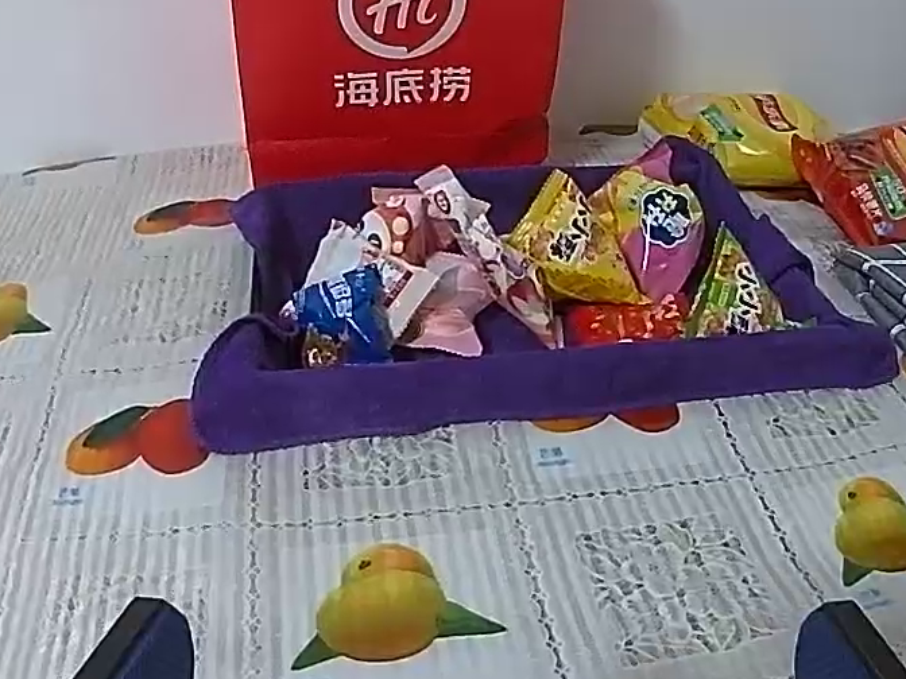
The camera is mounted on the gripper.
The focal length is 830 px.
Keeping the yellow chip bag @ (564, 241) where it is, which way must the purple tray @ (256, 399) be moved to reach it, right or left? Answer in JSON.
Answer:
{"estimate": "right"}
Is the yellow chip bag @ (564, 241) over 10 cm across? Answer in JSON.
Answer:
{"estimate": false}
Which direction on screen, down or up, brings the yellow chip bag @ (564, 241) to the purple tray @ (256, 399)? Answer in JSON.
Answer:
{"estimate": "down"}
